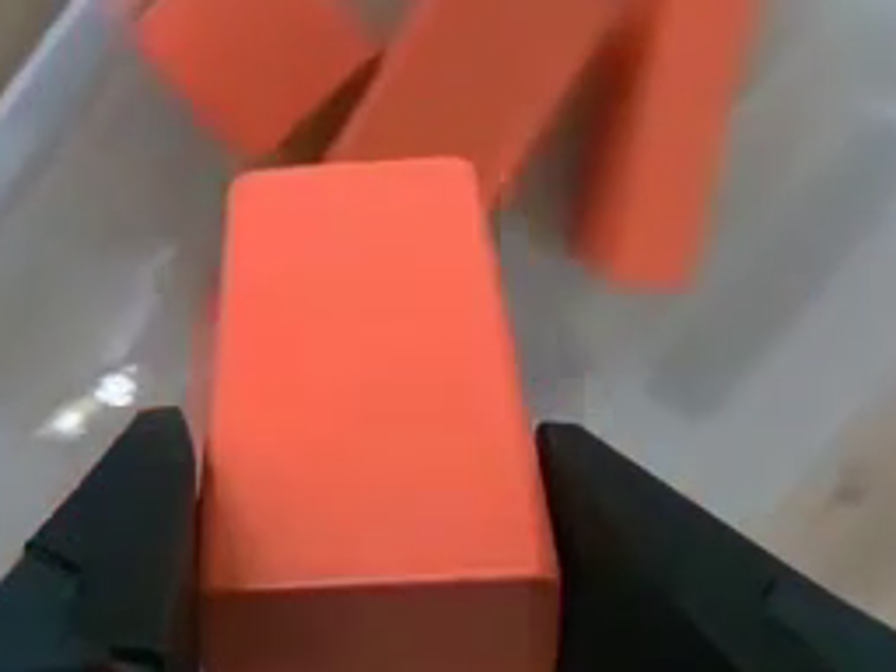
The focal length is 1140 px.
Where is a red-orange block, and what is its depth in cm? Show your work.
Location: (379, 537)
Opposite edges: (208, 465), (533, 465)
Apparent size = 533 - 208 = 325 px
Actual size ≈ 2.8 cm
Distance from the camera = focal length · actual size / apparent size = 1140 · 2.8 / 325 = 9.8 cm
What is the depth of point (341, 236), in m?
0.123
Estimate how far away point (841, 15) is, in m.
0.232
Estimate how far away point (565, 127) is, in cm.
23.0
